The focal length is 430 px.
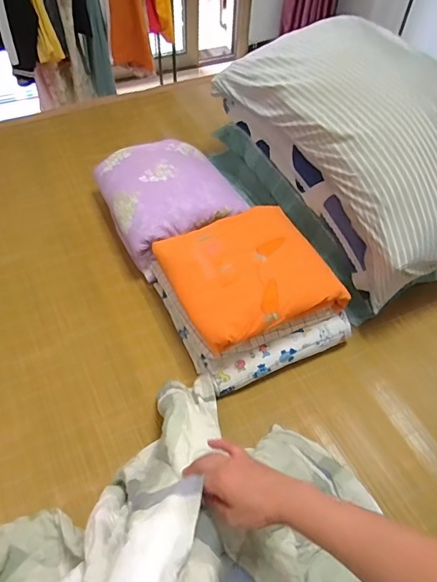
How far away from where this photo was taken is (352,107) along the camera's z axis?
3.012 feet

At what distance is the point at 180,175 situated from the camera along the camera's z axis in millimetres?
1098

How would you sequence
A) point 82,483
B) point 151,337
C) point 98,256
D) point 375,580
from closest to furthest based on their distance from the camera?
point 375,580, point 82,483, point 151,337, point 98,256

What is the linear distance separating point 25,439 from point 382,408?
28.29 inches

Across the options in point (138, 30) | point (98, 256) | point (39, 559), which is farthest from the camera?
point (138, 30)

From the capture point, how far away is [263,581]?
53.5 cm

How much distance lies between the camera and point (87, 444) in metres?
0.818

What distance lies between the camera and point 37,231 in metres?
1.181

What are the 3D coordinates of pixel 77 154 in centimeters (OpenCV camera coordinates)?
(-44.8, -43.1, 140.3)

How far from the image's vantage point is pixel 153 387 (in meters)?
0.900

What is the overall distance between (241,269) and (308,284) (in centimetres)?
14.1

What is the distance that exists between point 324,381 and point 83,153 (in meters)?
1.036

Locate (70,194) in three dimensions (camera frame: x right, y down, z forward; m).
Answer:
(-0.431, -0.278, 1.275)

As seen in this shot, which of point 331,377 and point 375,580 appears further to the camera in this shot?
point 331,377

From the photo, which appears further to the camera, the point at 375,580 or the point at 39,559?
the point at 39,559

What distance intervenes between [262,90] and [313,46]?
0.519 feet

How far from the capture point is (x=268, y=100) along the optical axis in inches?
40.93

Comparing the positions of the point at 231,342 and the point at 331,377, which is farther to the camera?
the point at 331,377

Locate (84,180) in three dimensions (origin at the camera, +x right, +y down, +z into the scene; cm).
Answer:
(-40.0, -32.5, 130.8)

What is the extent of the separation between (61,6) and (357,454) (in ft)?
6.066

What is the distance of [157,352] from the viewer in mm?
953

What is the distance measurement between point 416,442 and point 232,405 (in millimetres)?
374

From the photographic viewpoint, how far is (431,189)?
2.904 ft
